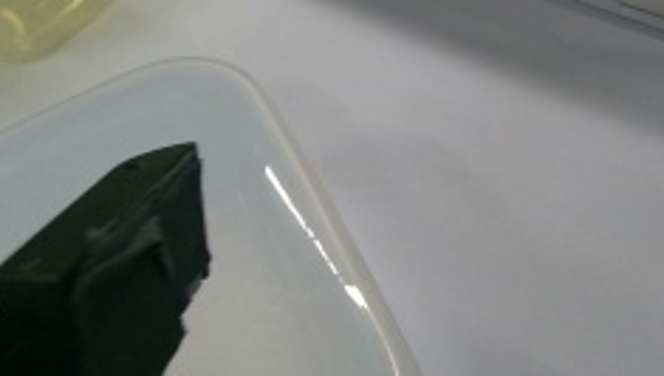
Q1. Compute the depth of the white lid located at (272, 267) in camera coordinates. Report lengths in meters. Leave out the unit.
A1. 0.198

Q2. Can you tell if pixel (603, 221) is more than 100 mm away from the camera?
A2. yes

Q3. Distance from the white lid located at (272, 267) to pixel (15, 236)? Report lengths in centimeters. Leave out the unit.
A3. 9.9

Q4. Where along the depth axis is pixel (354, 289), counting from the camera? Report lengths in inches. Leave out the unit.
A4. 7.4

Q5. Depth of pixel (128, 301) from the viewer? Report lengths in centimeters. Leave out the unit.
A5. 7.5

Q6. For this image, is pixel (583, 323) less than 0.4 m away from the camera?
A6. yes

